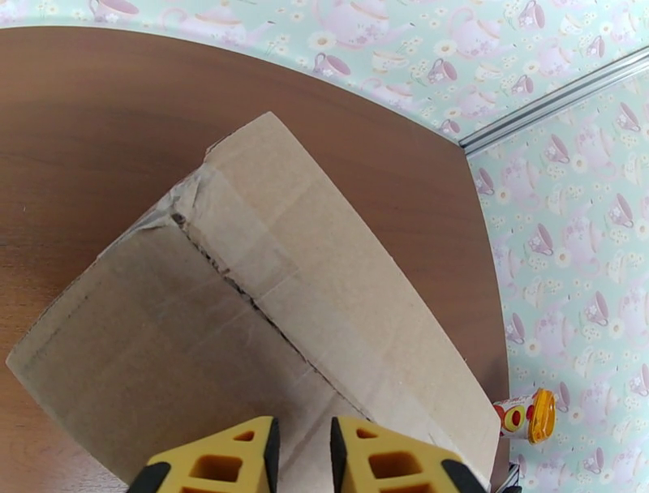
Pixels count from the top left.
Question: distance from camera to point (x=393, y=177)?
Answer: ~45.1 centimetres.

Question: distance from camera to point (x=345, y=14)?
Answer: ~34.9 centimetres.

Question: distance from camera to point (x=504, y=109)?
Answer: ~56.3 centimetres.

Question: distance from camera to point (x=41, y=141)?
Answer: ~20.3 centimetres.

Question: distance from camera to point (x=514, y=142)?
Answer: ~60.2 centimetres.

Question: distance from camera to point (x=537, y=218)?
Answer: ~57.0 centimetres.

